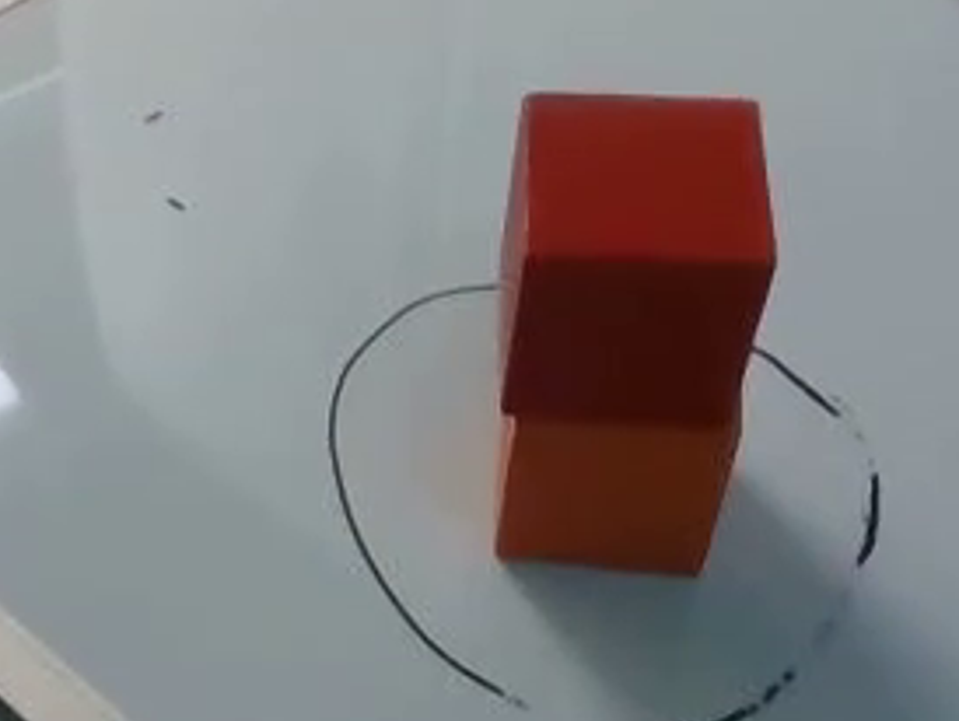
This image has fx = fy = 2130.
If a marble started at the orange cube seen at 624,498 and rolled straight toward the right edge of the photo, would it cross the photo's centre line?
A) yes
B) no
B
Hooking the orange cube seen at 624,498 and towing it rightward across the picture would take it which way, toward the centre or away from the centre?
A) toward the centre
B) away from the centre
B
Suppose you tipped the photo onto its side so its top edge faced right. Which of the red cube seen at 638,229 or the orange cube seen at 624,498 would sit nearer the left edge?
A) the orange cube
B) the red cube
A
